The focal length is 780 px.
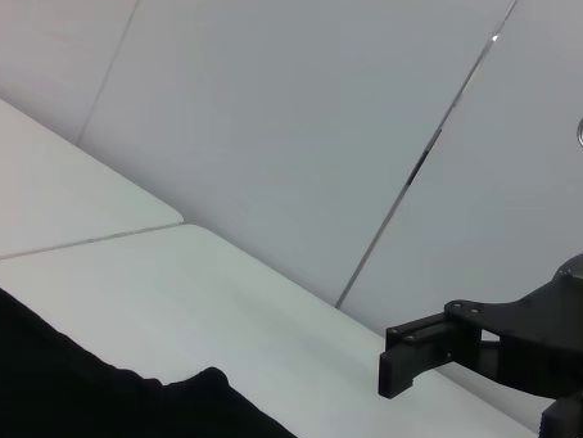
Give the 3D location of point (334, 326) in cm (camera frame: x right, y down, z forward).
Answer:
(4.5, 11.3, 81.6)

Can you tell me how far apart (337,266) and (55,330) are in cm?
42.9

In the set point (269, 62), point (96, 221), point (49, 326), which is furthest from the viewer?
point (269, 62)

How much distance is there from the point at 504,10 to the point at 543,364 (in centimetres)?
53.5

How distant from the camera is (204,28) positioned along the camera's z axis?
903 millimetres

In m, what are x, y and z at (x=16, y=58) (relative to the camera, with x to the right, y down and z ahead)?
(-0.342, -0.200, 0.971)

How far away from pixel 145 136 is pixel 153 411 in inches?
20.26

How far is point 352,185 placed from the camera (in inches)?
34.42

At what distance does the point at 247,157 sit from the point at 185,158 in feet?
0.25

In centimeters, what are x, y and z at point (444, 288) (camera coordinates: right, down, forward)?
(16.6, 7.6, 85.8)

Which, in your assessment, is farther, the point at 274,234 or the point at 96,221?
the point at 274,234

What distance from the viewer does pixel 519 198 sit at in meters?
0.83

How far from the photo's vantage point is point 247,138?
90.1 centimetres

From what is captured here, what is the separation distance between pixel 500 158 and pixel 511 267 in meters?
0.12

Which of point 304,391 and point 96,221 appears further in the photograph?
point 96,221

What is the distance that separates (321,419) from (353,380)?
11.0 cm

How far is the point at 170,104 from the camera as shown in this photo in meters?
0.92

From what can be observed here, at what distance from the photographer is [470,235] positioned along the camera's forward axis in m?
0.85

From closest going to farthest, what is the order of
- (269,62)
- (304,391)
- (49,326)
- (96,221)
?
(49,326) → (304,391) → (96,221) → (269,62)

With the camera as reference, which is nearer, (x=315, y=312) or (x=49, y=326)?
(x=49, y=326)

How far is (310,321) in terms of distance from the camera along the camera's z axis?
79.4 cm

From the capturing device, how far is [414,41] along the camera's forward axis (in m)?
0.84

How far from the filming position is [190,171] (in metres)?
0.92
